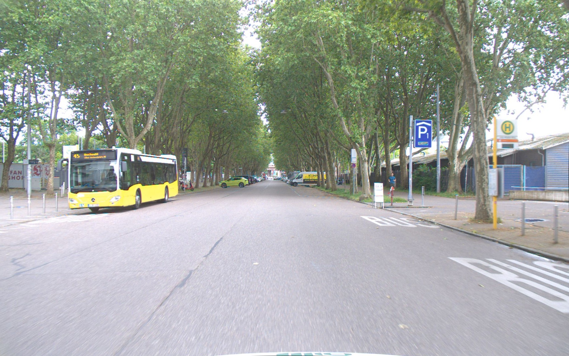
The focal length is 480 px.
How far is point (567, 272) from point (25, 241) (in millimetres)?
12515

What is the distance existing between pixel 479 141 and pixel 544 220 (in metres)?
3.81

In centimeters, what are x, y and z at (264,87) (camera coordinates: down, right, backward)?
(-741, -218, -4229)

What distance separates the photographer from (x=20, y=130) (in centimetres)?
4720

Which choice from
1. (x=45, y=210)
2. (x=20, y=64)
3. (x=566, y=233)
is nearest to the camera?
(x=566, y=233)

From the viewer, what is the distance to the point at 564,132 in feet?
136

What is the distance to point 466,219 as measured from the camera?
1814cm

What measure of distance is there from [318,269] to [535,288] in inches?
129

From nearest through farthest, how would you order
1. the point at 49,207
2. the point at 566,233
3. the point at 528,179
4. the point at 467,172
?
the point at 566,233 < the point at 49,207 < the point at 528,179 < the point at 467,172

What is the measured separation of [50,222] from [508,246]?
54.9ft

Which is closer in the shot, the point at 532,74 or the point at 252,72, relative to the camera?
the point at 532,74

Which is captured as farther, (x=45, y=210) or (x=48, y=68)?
(x=48, y=68)

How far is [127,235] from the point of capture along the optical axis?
13441mm

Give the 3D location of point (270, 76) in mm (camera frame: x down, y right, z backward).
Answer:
(-9121, -1833, -46459)

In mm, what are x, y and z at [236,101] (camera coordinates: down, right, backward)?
(-7460, -5706, -51294)

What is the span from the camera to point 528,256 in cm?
1024

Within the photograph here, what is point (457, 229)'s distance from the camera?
51.8 feet

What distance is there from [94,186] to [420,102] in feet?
117

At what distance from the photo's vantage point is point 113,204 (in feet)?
74.2

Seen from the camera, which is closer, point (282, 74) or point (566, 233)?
point (566, 233)

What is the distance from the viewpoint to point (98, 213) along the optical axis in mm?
23132

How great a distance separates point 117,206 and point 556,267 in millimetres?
18930

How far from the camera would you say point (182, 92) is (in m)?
47.8
